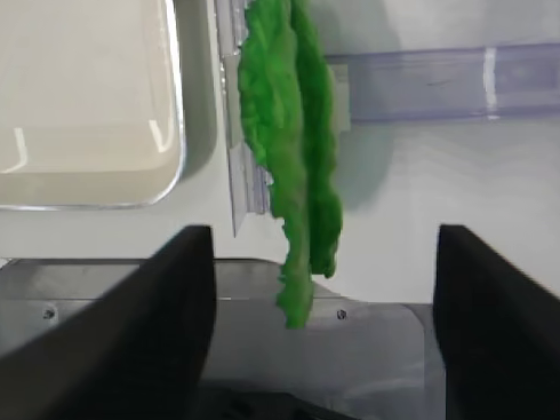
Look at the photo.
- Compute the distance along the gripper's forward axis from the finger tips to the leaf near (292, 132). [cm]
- Roughly 3.0 cm.
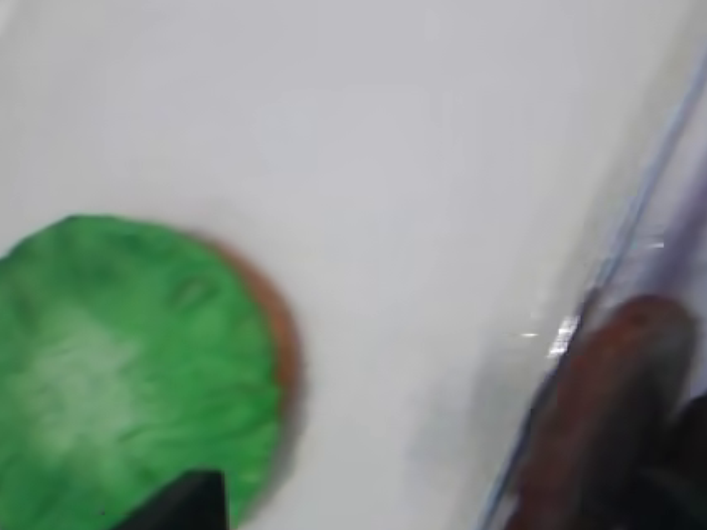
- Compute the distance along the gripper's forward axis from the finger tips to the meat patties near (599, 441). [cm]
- Roughly 8.1 cm.
